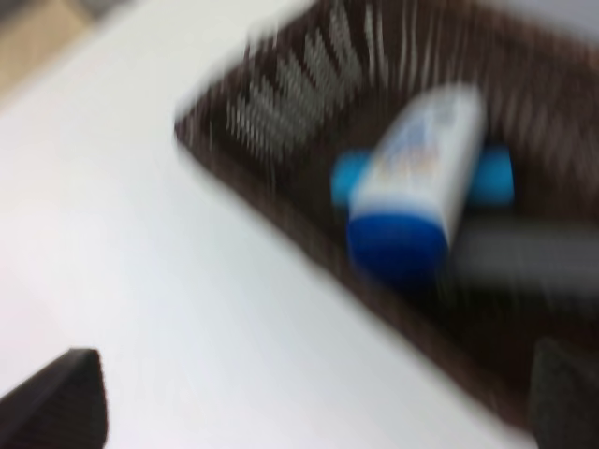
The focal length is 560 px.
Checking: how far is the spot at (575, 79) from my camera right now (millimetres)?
331
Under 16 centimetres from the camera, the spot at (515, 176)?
Nope
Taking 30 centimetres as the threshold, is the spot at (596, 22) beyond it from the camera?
Yep
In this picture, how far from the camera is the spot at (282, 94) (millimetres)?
395
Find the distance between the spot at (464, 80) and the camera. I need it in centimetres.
39
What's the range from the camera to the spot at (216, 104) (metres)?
0.36
